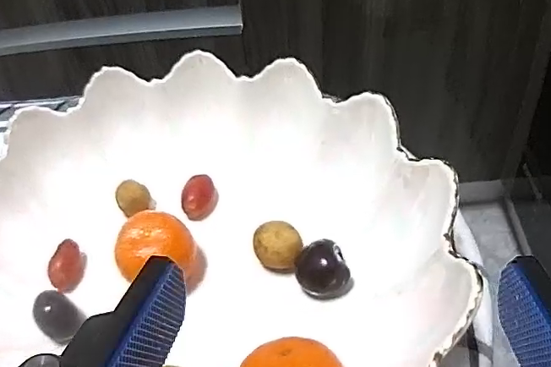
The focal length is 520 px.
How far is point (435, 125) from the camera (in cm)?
78.0
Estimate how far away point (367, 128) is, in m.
0.284
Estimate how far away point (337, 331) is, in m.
0.245
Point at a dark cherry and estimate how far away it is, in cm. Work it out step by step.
Location: (323, 271)
Edge pixels: (309, 243), (333, 298)
Size in pixels = sqrt((333 - 309)^2 + (298 - 243)^2) = 60 px
True size: about 3.0 cm
Depth = focal length * true size / size in pixels = 520 * 3.0 / 60 = 26.0 cm
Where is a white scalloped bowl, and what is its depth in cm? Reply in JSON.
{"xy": [285, 153], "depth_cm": 31.2}
